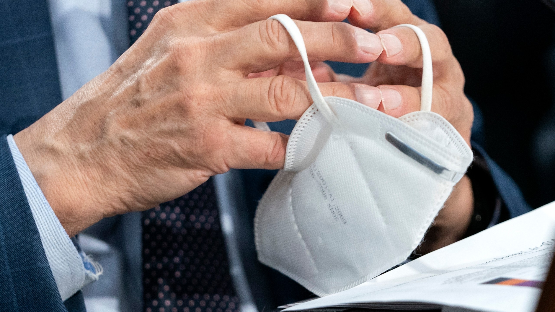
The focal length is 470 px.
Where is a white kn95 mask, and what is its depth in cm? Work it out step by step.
Pixel: (356, 185)
Edges: (287, 274), (429, 50)
Size in pixels = √((429 − 287)² + (274 − 50)²) = 265 px
True size ≈ 12.6 cm
Distance from the camera = focal length × true size / size in pixels = 470 × 12.6 / 265 = 22.3 cm
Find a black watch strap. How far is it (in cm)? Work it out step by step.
Pixel: (484, 197)
Edges: (477, 151), (487, 227)
Size in pixels = √((487 − 477)² + (227 − 151)²) = 77 px
True size ≈ 5.1 cm
Distance from the camera = focal length × true size / size in pixels = 470 × 5.1 / 77 = 31.1 cm
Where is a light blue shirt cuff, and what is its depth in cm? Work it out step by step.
Pixel: (55, 236)
Edges: (7, 137), (80, 288)
Size in pixels = √((80 − 7)² + (288 − 137)²) = 168 px
True size ≈ 8.0 cm
Distance from the camera = focal length × true size / size in pixels = 470 × 8.0 / 168 = 22.4 cm
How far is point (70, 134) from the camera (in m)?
0.23
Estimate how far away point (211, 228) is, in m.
0.28
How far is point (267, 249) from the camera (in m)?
0.27
